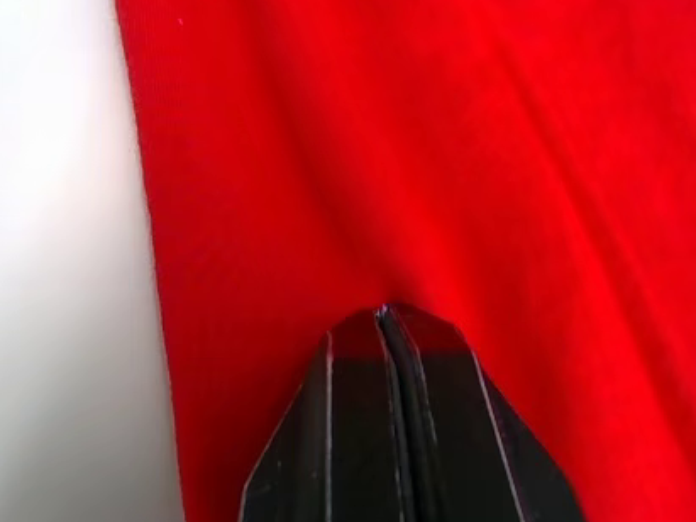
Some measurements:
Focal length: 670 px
Q: Can you tell me which is farther away, pixel 581,65 or pixel 674,431?
A: Pixel 581,65
Q: Can you tell me which is farther away, pixel 661,509 or pixel 386,70?
A: Pixel 386,70
Q: is pixel 198,14 further away than 8.1 centimeters from cam
A: Yes
Q: how far away is pixel 325,280 from the camera in this shot
A: 9.8 centimeters
